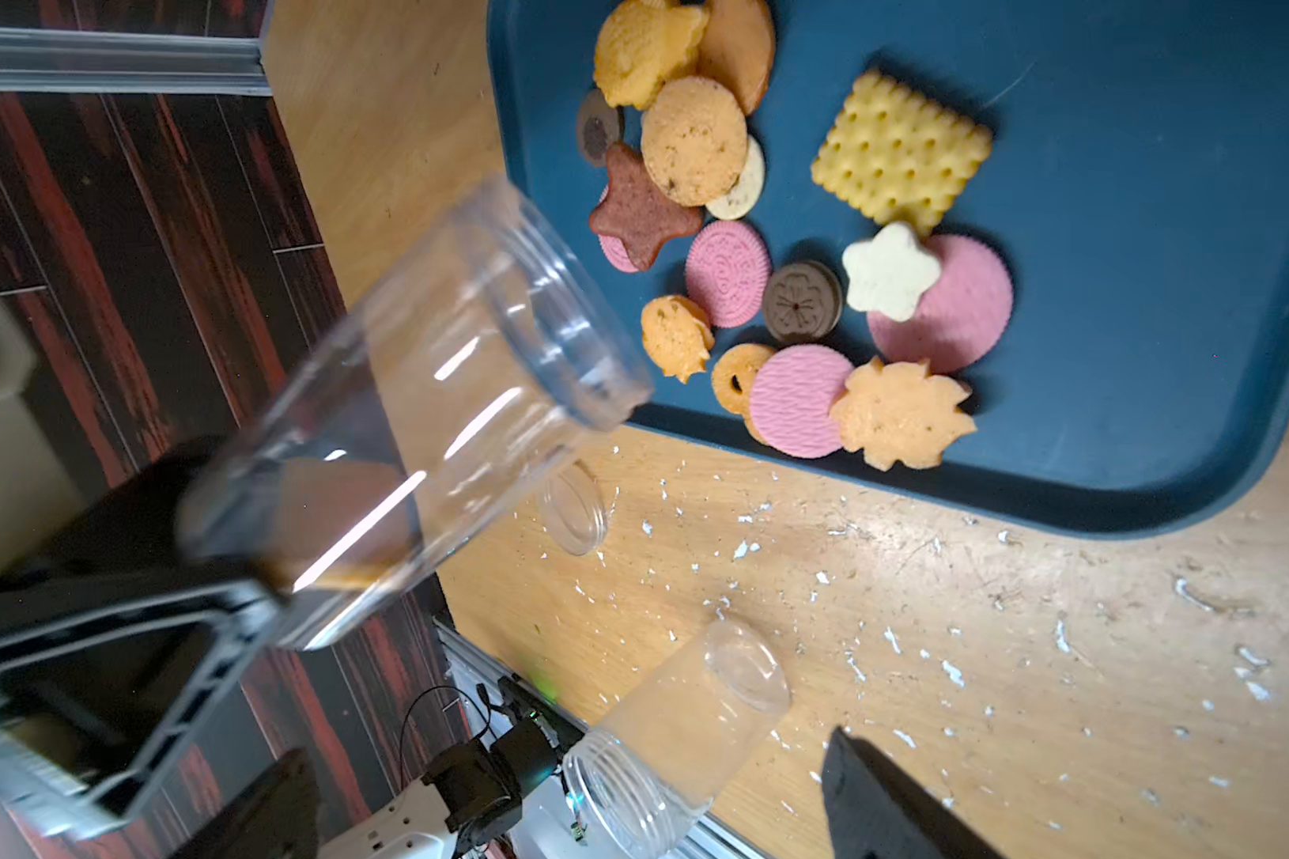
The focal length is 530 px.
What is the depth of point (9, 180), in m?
0.543
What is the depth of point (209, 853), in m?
0.072
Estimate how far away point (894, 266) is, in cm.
17.7
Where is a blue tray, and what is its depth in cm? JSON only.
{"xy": [1139, 199], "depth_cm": 13.9}
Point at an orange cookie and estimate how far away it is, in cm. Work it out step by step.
Location: (691, 123)
Edge pixels: (641, 141), (746, 141)
Span in pixels = 746 - 641 = 105 px
True span: about 4.3 cm
Depth = focal length * true span / span in pixels = 530 * 4.3 / 105 = 21.7 cm
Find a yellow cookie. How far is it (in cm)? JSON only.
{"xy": [638, 67], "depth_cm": 22.1}
